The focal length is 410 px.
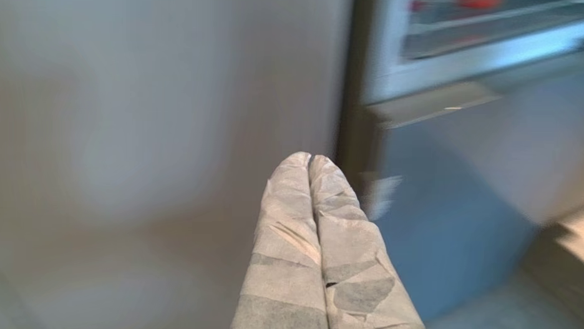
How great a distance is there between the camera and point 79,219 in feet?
1.677

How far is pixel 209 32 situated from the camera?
0.454 meters

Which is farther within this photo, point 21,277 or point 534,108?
point 534,108

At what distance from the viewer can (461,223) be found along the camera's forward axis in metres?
0.871

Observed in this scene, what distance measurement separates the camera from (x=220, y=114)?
52.4 cm

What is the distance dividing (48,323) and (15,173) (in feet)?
0.968

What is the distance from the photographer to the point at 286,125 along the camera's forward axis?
59.2 cm

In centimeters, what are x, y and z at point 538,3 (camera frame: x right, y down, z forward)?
(43.4, -28.4, 76.0)

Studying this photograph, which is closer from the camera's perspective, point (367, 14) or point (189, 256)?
point (367, 14)

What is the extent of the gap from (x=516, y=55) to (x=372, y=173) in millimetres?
329

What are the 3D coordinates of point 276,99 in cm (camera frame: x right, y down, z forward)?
(-2.2, -8.7, 55.6)

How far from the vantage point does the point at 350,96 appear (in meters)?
0.628

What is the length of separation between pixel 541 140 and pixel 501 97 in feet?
0.731

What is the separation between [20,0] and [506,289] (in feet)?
4.676

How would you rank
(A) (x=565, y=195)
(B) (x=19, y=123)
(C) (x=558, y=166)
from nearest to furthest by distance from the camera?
(B) (x=19, y=123) → (C) (x=558, y=166) → (A) (x=565, y=195)

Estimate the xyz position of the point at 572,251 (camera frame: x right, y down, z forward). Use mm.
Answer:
(961, 299, 1426)

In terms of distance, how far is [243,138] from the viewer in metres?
0.566

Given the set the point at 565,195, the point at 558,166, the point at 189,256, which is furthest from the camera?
the point at 565,195

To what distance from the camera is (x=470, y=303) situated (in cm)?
126.0

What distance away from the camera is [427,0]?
597mm

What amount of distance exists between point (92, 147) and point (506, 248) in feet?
3.464

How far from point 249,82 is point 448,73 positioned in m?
0.332

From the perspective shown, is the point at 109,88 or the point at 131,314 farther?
the point at 131,314
